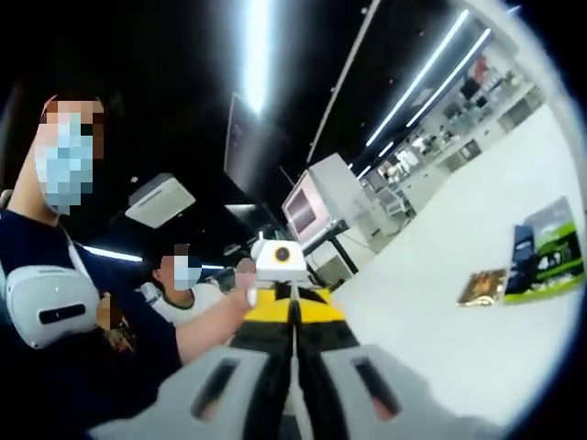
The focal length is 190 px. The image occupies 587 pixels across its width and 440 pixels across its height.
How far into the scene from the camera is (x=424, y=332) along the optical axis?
161 millimetres

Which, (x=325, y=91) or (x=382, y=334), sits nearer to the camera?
(x=382, y=334)

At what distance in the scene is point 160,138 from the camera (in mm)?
1804

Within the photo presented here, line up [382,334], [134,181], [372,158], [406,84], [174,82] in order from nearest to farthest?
[382,334]
[174,82]
[134,181]
[406,84]
[372,158]

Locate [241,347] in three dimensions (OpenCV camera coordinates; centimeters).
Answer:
(-2.1, 5.3, 6.2)

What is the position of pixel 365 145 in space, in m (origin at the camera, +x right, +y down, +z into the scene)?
(2.033, -2.020, 4.857)

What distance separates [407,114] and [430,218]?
15.818 feet

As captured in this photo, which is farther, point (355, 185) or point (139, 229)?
point (355, 185)

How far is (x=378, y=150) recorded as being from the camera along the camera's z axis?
4705mm

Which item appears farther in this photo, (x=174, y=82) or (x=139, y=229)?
(x=139, y=229)

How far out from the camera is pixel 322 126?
340.0 cm

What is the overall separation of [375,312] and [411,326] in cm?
10.7

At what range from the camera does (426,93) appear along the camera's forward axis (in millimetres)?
3013

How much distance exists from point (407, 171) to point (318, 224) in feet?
14.217

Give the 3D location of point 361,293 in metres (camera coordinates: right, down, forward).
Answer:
(0.165, 0.183, 0.413)

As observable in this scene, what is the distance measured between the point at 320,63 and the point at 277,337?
2994 mm

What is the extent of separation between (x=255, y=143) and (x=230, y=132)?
0.630ft

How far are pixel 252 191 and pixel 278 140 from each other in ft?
1.479

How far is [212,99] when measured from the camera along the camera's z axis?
5.958 feet

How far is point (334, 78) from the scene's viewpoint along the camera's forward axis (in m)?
2.397

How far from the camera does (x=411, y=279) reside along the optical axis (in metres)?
0.307

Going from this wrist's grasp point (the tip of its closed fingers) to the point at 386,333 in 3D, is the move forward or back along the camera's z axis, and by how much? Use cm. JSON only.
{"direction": "forward", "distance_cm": 8.8}

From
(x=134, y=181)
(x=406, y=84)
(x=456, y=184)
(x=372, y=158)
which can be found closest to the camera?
(x=456, y=184)

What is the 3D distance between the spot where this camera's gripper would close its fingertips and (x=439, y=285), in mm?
238

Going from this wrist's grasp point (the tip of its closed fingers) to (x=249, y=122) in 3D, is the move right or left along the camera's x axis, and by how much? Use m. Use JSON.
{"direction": "left", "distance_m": 0.193}

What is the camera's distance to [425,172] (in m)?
2.117

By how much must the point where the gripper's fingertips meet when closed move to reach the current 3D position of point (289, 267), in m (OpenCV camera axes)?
(-0.016, 0.019, 0.152)
